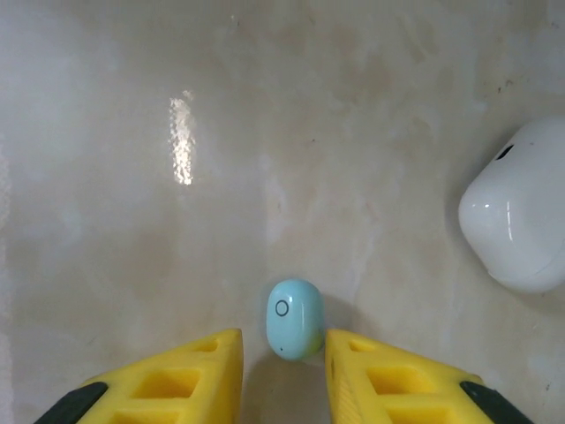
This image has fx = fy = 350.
The light blue earbud at (294, 319) appears at a camera distance of 9.1 centimetres.
Along the camera's viewing axis, the white closed case at (521, 216) is 10.7 centimetres out.
The depth of the spot at pixel (479, 157) is 12.7 centimetres.
The spot at pixel (387, 216) is at a depth of 11.4 centimetres.
